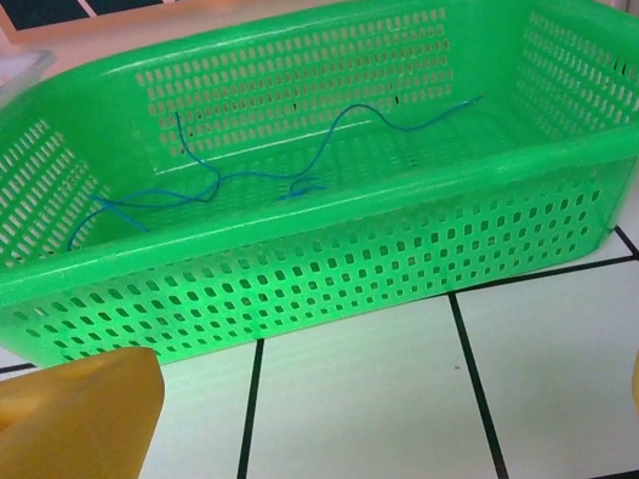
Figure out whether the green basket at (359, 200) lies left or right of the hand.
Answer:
Left, judging by the image.
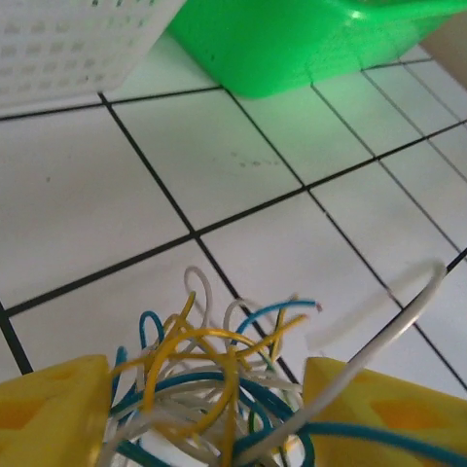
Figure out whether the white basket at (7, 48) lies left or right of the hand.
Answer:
Left, judging by the image.
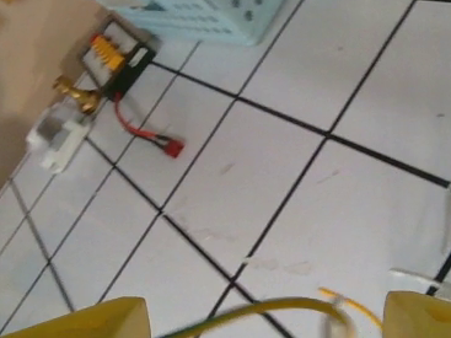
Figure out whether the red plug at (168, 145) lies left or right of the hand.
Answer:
Left, judging by the image.
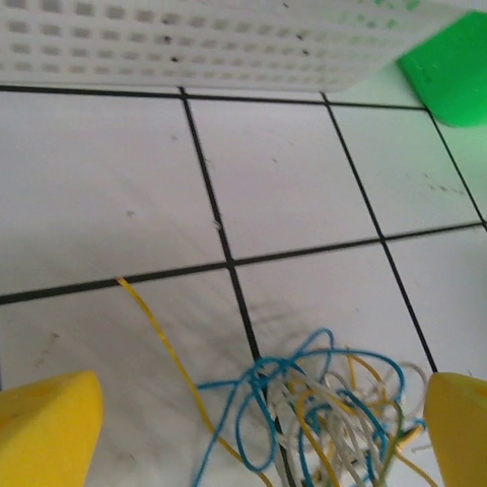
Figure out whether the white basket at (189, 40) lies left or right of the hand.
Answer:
Left, judging by the image.
